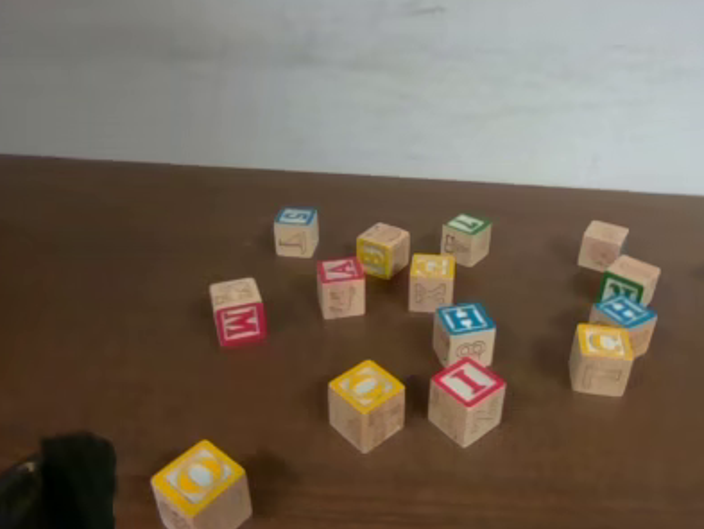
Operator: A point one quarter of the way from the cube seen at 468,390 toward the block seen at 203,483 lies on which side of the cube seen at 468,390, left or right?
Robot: left
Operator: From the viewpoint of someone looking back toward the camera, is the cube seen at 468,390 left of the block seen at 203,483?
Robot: yes
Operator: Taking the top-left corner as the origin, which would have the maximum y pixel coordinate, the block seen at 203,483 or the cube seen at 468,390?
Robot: the block
